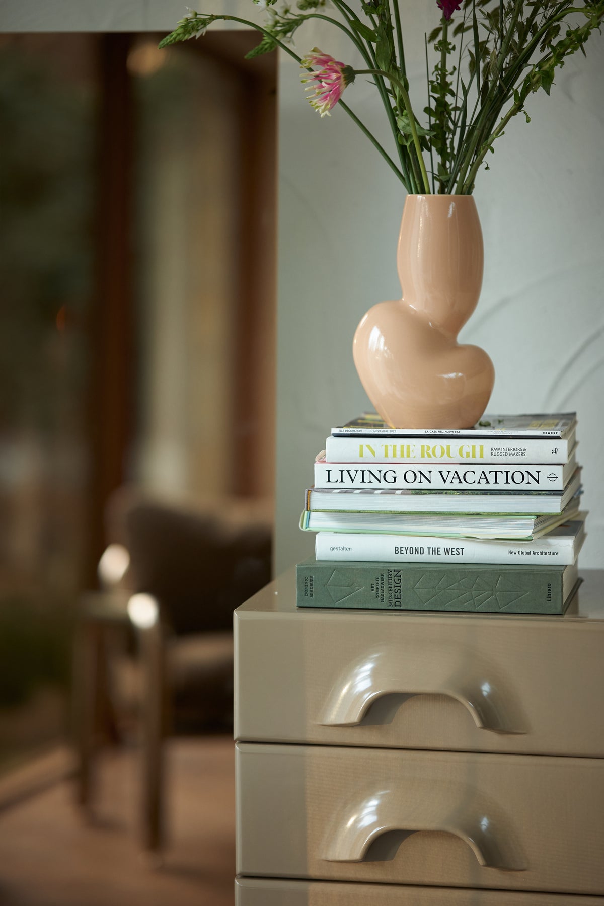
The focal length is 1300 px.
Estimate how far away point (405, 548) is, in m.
1.368
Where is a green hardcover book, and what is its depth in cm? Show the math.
Pixel: (435, 587)
Opposite edges: (296, 584), (576, 587)
Size in pixels = sqrt((576 - 296)^2 + (587 - 584)^2) = 280 px
Physical size ≈ 28.8 cm
Distance from the camera = focal length * physical size / size in pixels = 1300 * 28.8 / 280 = 133.7 cm
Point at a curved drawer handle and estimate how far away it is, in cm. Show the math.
Pixel: (420, 681)
Opposite edges: (337, 683), (509, 701)
Size in pixels = sqrt((509 - 337)^2 + (701 - 683)^2) = 173 px
Physical size ≈ 17.5 cm
Distance from the camera = focal length * physical size / size in pixels = 1300 * 17.5 / 173 = 131.5 cm
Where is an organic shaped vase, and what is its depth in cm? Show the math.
Pixel: (428, 321)
Opposite edges: (418, 427), (443, 195)
Size in pixels = sqrt((443 - 418)^2 + (427 - 195)^2) = 233 px
Physical size ≈ 25.6 cm
Distance from the camera = focal length * physical size / size in pixels = 1300 * 25.6 / 233 = 142.8 cm
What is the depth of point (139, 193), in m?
1.780
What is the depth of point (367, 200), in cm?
175.3
